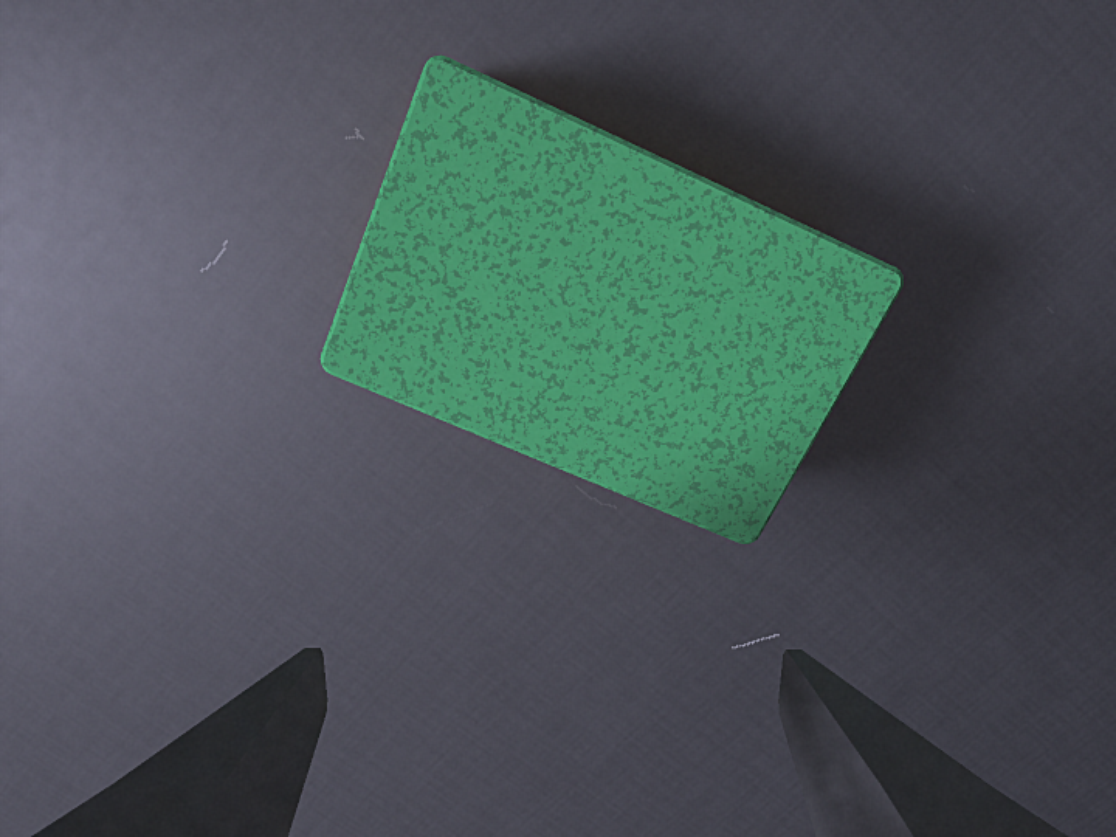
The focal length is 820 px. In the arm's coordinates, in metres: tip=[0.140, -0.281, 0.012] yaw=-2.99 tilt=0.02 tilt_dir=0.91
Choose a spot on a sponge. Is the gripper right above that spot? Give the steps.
Sponge: pixel (600, 306)
Spot straight below the gripper: (558, 479)
Error right in the image ≈ 0.009 m
Error up in the image ≈ 0.056 m
Image right, in the arm's axes = (cos(yaw), sin(yaw)) = (cos(-2.99), sin(-2.99)) = (-0.989, -0.151)
Image up, in the arm's axes = (-sin(yaw), cos(yaw)) = (0.151, -0.989)
Move = error right * image right + error up * image up = 0.009 * (-0.989, -0.151) + 0.056 * (0.151, -0.989) = (0.000, -0.057) m
New position = tip + move = (0.140, -0.281) + (0.000, -0.057) = (0.140, -0.338) m
Length of the move = sqrt(0.000^2 + (-0.057)^2) = 0.057 m
Lined up (within 0.02 m)? 0.057 >= 0.02, so no
